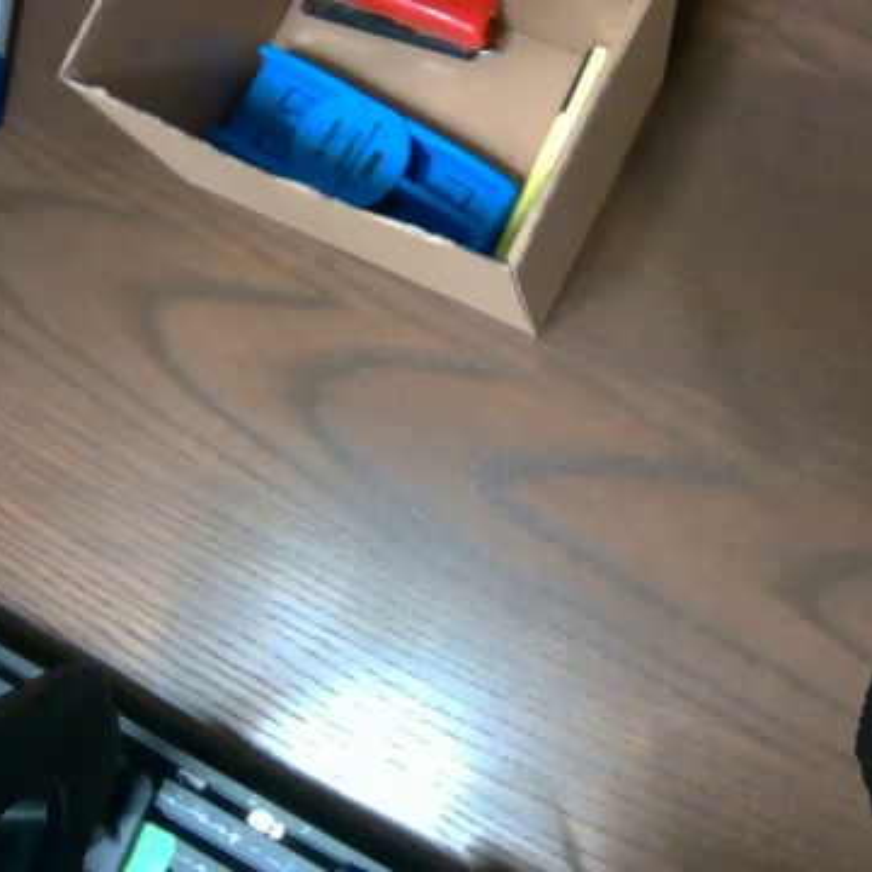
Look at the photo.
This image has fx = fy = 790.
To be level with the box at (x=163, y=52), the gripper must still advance thirty centimetres.
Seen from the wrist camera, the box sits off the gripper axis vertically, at eight centimetres up.
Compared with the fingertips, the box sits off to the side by fourteen centimetres to the left.
